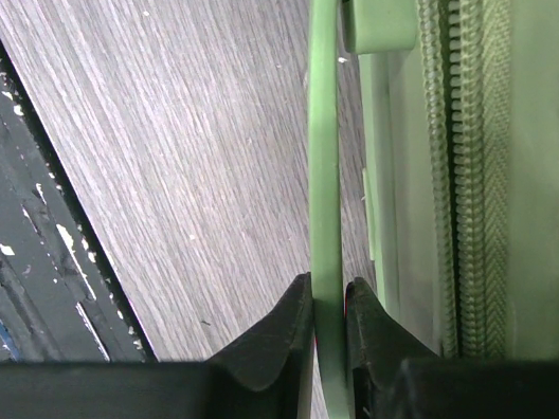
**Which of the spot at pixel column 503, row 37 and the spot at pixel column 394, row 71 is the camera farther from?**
the spot at pixel column 394, row 71

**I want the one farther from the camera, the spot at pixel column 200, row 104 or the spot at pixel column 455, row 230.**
the spot at pixel column 200, row 104

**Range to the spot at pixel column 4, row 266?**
23.2 centimeters

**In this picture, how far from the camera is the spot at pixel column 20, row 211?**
22.0 centimeters

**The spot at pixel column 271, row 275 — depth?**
22.7 centimeters

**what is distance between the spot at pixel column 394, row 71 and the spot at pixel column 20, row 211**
18.1 centimeters

